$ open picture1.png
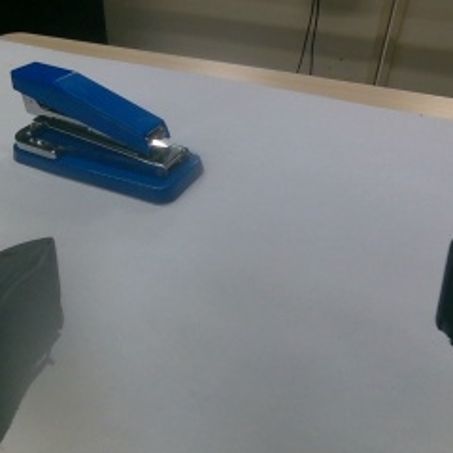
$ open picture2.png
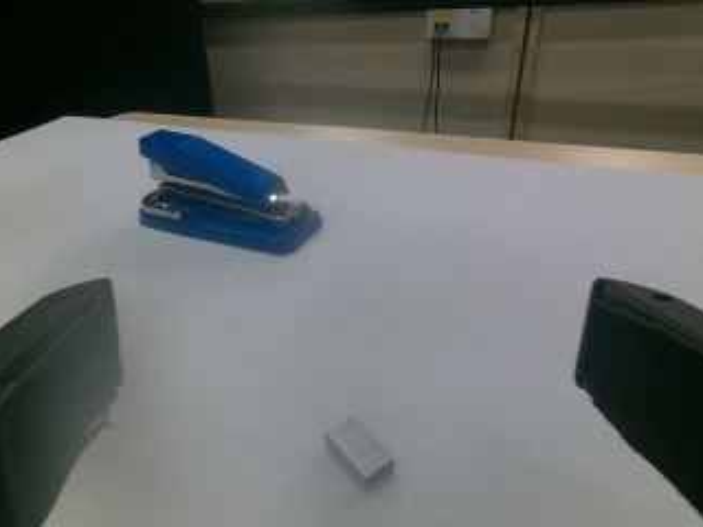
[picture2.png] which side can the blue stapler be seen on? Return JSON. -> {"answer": "left"}
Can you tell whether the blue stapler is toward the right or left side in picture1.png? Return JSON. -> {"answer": "left"}
